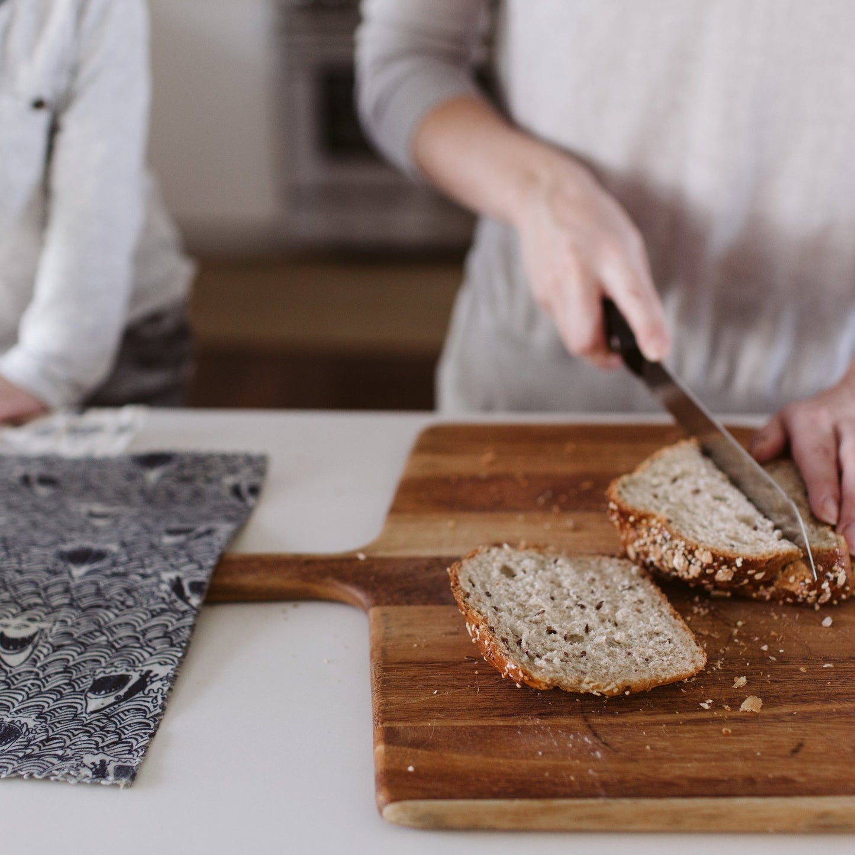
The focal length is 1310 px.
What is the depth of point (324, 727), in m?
0.596
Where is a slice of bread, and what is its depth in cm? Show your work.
Pixel: (574, 620)
Edge pixels: (453, 586), (705, 661)
Size in the image = √((705 - 453)² + (661 - 586)²) = 263 px
True size ≈ 12.8 cm
Distance = focal length · true size / size in the image = 1310 · 12.8 / 263 = 63.8 cm
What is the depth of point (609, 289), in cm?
75.0
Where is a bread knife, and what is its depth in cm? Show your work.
Pixel: (708, 432)
Edge pixels: (603, 302), (816, 578)
Size in the image = √((816 - 603)² + (578 - 302)²) = 349 px
True size ≈ 19.6 cm
Distance = focal length · true size / size in the image = 1310 · 19.6 / 349 = 73.6 cm
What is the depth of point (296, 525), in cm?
73.9
